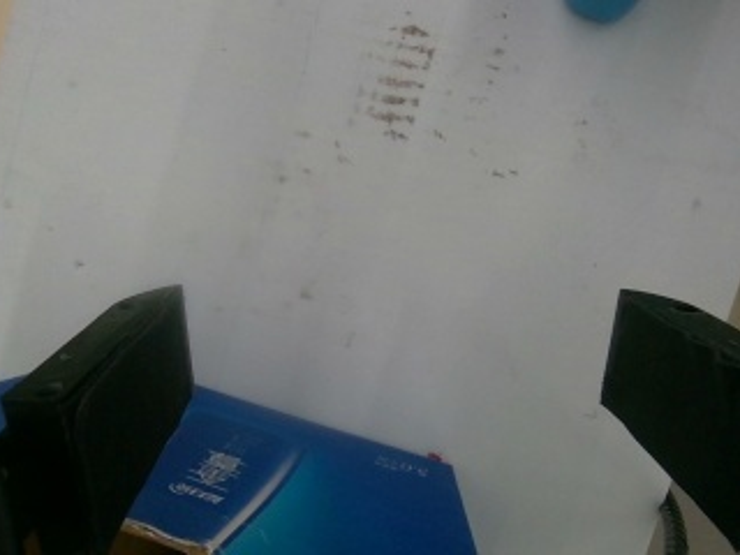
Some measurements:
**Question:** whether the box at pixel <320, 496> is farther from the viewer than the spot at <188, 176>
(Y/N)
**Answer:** N

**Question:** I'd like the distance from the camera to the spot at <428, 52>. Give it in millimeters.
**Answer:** 322 mm

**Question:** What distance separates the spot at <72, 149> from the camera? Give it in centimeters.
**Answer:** 33.2 cm

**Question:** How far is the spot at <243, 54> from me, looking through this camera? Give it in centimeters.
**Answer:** 32.6 cm

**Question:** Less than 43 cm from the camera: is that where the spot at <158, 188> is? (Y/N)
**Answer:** Y

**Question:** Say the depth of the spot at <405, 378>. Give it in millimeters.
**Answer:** 330 mm

